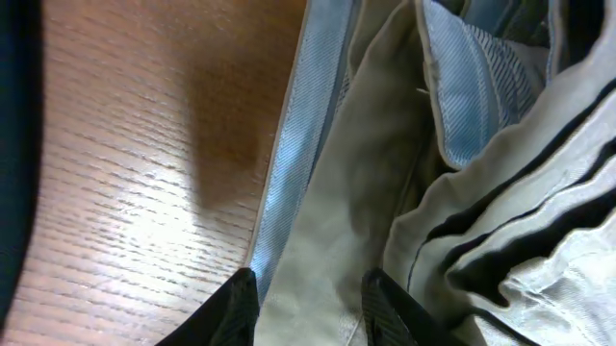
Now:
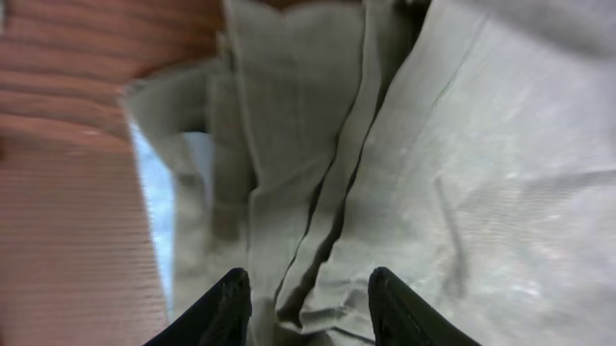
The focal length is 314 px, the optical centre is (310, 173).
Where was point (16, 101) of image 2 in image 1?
out of view
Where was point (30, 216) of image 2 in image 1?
[145, 40]
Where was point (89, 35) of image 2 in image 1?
out of view
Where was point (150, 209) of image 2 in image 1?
[294, 93]
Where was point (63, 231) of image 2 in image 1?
[177, 77]
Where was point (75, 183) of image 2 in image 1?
[219, 19]
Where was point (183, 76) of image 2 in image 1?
out of view
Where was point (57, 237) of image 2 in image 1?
[167, 83]
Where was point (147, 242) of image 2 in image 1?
[271, 135]
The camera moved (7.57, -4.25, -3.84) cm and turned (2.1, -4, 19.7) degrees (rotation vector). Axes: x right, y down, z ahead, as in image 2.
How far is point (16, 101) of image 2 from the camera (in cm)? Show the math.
Same point in image 1: out of view, so can't triangulate
Estimated depth: about 14.3 cm
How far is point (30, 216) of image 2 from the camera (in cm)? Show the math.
Same point in image 1: (145, 40)
Lens distortion: small
Without the rotation = (145, 40) rotated by (-2.1, 4, -19.7) degrees = (142, 114)
Parallax in x = 142 - 30 = 112 px
Pixels from centre = 142 - 310 = -168 px
Depth = (focal length * move right - pixels from centre * move ahead) / parallax = (314 * 7.57 - (-168) * (-3.84)) / 112 = (2376.98 - 645.12) / 112 = 1731.86 / 112 = 15.5 cm
